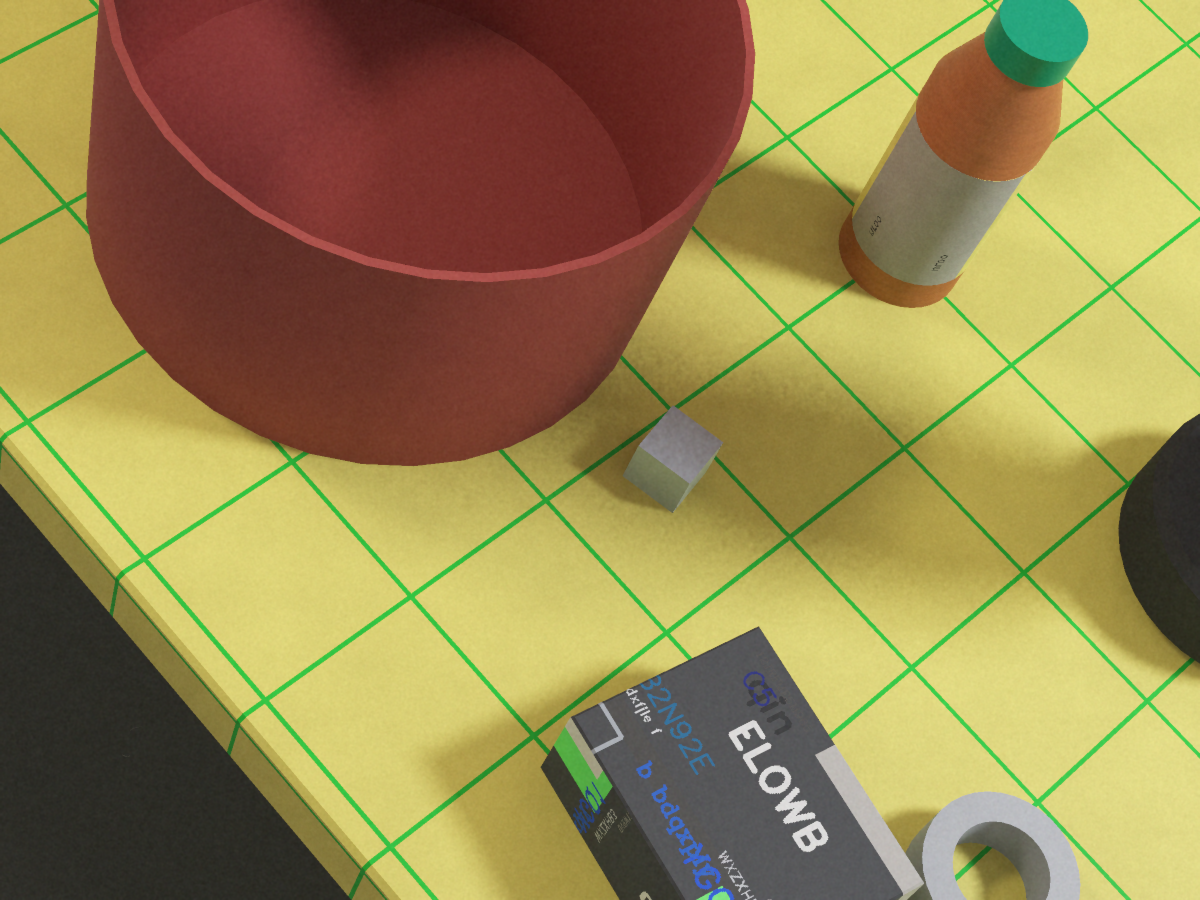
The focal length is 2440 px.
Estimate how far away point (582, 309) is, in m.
0.730
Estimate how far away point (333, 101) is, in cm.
84.8
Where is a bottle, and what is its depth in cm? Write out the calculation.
Pixel: (962, 153)
Opposite edges: (909, 111), (1025, 181)
Size in pixels = sqrt((1025 - 909)**2 + (181 - 111)**2) = 135 px
Real size ~ 4.5 cm
Distance = focal length * real size / size in pixels = 2440 * 4.5 / 135 = 81.3 cm
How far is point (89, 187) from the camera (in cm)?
78.8
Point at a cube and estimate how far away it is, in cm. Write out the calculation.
Pixel: (672, 459)
Opposite edges: (646, 493), (697, 424)
Size in pixels = sqrt((697 - 646)**2 + (493 - 424)**2) = 86 px
Real size ~ 2.8 cm
Distance = focal length * real size / size in pixels = 2440 * 2.8 / 86 = 79.4 cm
